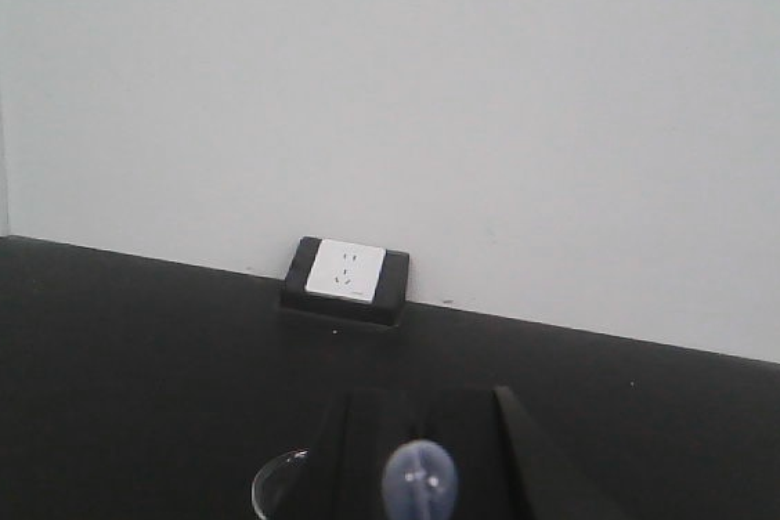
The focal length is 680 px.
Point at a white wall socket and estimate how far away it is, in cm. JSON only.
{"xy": [345, 271], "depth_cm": 84.6}
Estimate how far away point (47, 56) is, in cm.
85.8
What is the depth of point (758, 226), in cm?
81.1
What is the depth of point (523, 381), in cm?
73.1
